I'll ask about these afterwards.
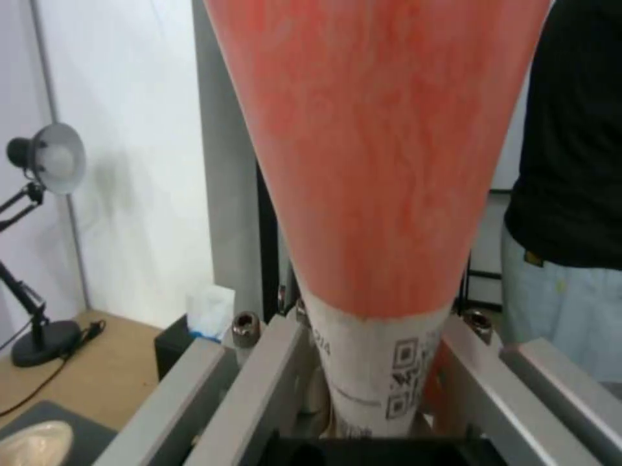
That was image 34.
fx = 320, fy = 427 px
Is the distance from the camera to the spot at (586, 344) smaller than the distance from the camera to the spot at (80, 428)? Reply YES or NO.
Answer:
NO
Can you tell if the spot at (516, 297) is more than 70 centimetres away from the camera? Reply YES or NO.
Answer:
YES
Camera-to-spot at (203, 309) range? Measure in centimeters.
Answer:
Approximately 72.4 centimetres
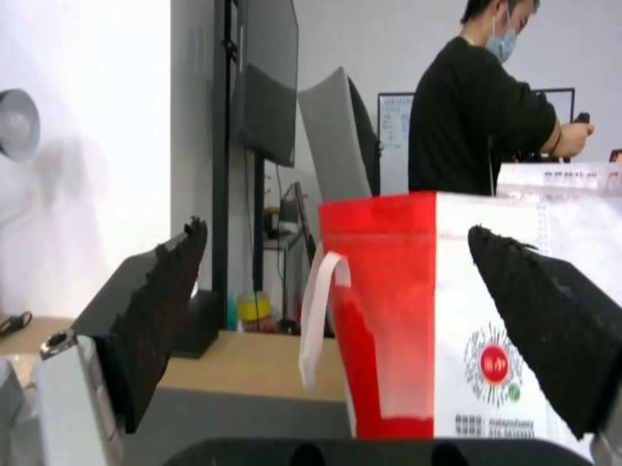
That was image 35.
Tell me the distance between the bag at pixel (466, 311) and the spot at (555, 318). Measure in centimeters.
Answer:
Approximately 16.9 centimetres
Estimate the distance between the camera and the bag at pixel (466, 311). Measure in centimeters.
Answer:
Approximately 24.3 centimetres
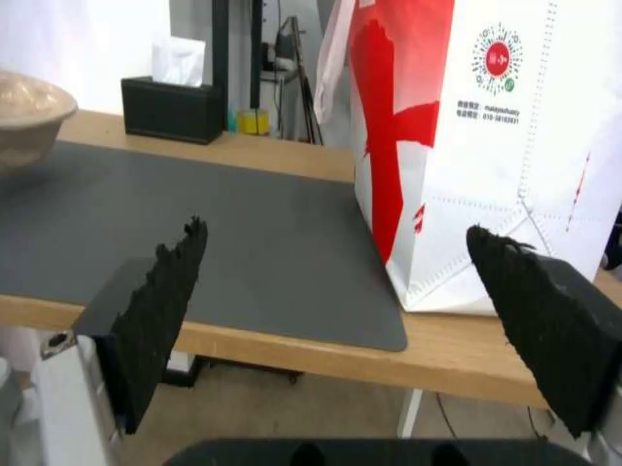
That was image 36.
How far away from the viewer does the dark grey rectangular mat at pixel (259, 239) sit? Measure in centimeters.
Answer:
Approximately 43.2 centimetres
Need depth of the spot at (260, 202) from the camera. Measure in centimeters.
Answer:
Approximately 52.6 centimetres
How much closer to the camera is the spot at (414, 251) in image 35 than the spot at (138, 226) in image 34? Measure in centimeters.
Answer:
62.7 centimetres
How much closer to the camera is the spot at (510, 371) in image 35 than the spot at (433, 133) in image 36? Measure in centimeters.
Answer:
5.6 centimetres
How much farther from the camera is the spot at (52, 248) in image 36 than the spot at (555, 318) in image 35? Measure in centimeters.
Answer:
27.8 centimetres
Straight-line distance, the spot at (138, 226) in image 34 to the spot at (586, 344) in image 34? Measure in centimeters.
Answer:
Approximately 122.6 centimetres
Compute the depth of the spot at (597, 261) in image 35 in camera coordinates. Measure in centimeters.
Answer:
Approximately 23.9 centimetres
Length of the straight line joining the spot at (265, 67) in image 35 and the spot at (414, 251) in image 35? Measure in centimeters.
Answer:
Approximately 87.8 centimetres
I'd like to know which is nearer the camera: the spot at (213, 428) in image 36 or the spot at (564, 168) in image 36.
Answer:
The spot at (564, 168) in image 36
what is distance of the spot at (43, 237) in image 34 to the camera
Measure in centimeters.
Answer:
Approximately 101.2 centimetres
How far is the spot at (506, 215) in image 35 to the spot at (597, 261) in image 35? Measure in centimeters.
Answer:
Approximately 7.2 centimetres
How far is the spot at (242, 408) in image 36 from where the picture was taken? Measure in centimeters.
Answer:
Approximately 119.8 centimetres
